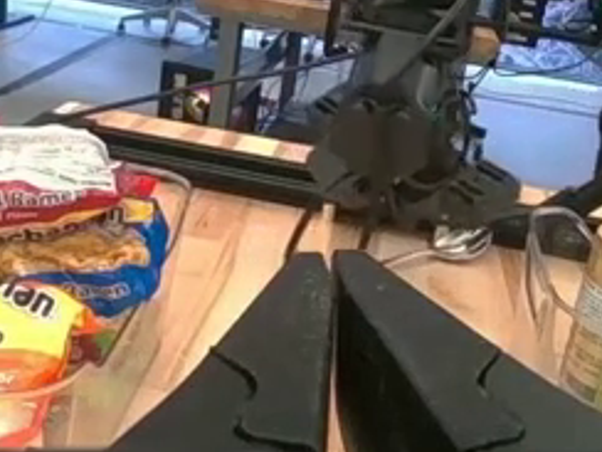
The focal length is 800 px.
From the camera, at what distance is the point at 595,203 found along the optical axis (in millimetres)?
751

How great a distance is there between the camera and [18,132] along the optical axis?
1.416ft

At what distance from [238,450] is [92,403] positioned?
37.3 cm

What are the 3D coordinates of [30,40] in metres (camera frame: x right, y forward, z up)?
(-1.461, 4.169, 0.998)

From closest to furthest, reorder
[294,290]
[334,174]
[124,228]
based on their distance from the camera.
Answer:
[294,290]
[124,228]
[334,174]

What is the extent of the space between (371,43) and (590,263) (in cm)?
19.8

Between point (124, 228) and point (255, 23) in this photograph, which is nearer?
point (124, 228)

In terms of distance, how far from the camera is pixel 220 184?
0.792 metres

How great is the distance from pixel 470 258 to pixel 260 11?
4.441ft

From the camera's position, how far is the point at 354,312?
0.089 meters

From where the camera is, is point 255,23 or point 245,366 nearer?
point 245,366

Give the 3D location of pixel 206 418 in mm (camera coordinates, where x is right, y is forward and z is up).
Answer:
(-7, 63, -15)

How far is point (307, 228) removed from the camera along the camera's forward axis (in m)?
0.742

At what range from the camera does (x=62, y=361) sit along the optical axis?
0.362m

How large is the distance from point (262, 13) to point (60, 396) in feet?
5.515

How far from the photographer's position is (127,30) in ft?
14.857

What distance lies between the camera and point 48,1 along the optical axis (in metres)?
4.485

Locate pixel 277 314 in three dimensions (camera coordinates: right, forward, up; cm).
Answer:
(-0.3, 8.6, -0.9)

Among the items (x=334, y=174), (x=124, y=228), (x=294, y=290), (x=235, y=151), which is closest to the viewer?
(x=294, y=290)

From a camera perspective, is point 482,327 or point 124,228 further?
point 482,327

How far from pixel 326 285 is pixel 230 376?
26 mm

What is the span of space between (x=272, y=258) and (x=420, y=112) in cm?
22.5

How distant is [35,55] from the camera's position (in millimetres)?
3962
